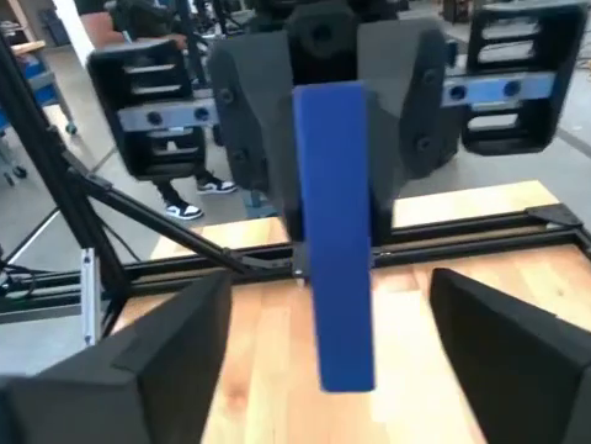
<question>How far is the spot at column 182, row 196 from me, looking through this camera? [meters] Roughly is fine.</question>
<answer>Roughly 2.69 meters.</answer>
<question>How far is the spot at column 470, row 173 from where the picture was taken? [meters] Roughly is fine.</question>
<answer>Estimated at 2.43 meters.</answer>
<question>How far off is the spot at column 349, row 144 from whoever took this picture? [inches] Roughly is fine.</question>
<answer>That's 4 inches.</answer>
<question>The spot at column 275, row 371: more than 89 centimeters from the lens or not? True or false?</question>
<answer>False.</answer>
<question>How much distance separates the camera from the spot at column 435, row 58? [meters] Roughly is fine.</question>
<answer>That's 0.14 meters.</answer>
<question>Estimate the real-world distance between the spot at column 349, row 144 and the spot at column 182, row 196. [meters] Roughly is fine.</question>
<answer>I get 2.71 meters.</answer>
